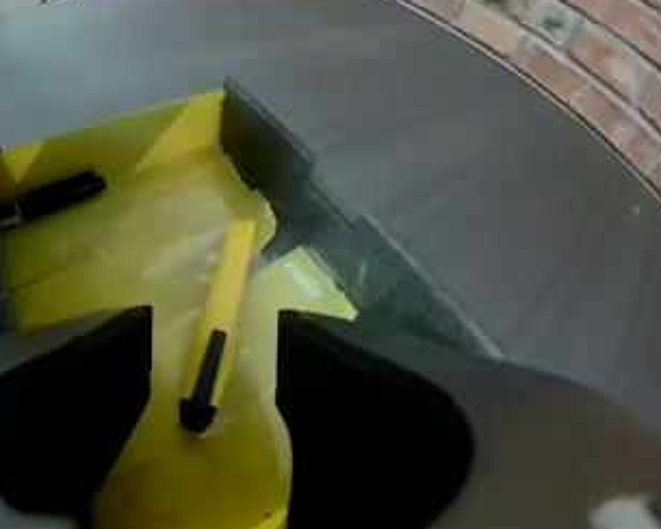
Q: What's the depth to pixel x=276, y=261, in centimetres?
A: 18.3 cm.
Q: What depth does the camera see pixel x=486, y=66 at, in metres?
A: Around 0.423 m.
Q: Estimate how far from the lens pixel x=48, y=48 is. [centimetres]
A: Looks like 19.2 cm.
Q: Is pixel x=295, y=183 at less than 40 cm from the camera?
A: yes
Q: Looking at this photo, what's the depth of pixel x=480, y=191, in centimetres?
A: Looks like 26.7 cm.
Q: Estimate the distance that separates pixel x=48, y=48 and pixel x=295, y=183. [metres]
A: The distance is about 0.297 m.
